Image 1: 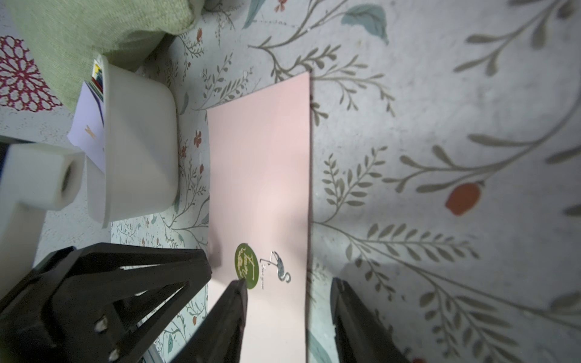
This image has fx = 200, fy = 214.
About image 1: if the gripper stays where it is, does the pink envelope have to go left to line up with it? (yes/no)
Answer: no
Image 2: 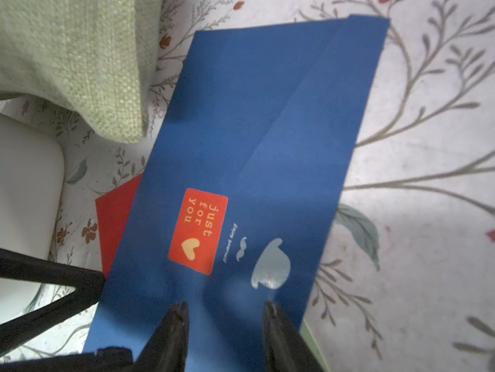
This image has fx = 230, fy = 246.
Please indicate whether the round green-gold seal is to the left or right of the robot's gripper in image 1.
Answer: left
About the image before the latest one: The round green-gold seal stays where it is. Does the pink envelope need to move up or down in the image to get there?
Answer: down
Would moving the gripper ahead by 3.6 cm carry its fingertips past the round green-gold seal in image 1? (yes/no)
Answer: no
